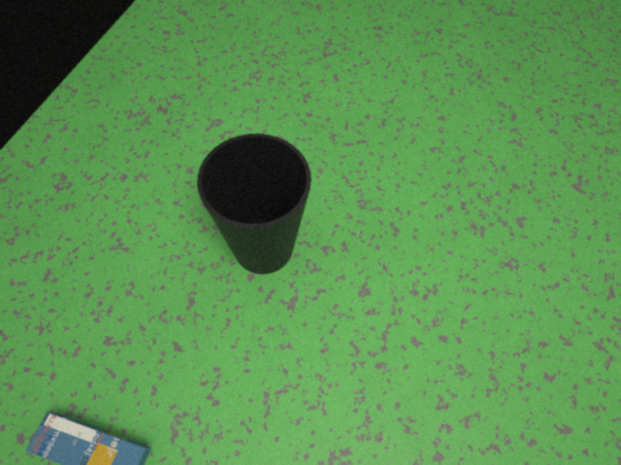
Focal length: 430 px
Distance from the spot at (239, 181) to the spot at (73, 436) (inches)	8.3
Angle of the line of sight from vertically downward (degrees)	27
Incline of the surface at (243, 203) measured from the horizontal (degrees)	84
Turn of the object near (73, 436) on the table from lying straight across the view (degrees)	18
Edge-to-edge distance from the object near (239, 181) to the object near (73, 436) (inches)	5.7
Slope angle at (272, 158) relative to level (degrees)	84
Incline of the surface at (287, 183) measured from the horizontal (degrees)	84
